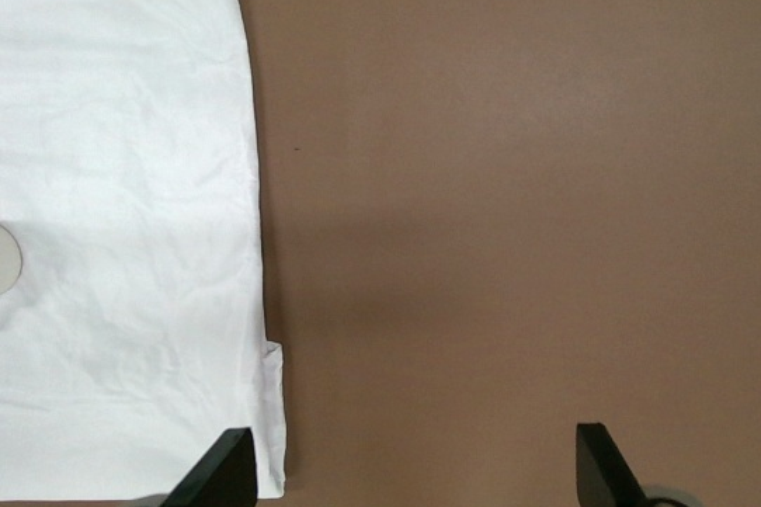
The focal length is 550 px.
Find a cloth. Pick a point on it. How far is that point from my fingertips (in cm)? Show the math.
Where the fingertips would meet: at (417, 434), depth ≈ 16.4 cm
Cloth: at (127, 179), depth ≈ 59.1 cm
Forward = object depth - fingertip depth = 59.1 - 16.4 = 42.7 cm
Right of the fingertips ≈ -34.6 cm
Down from the fingertips ≈ -12.3 cm
Total distance = sqrt(forward^2 + right^2 + down^2) = sqrt(42.7^2 + (-34.6)^2 + (-12.3)^2) = 56.3 cm
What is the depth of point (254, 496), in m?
0.148
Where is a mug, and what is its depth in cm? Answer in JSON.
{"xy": [7, 266], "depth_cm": 58.3}
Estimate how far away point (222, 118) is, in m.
0.584
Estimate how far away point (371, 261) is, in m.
0.613
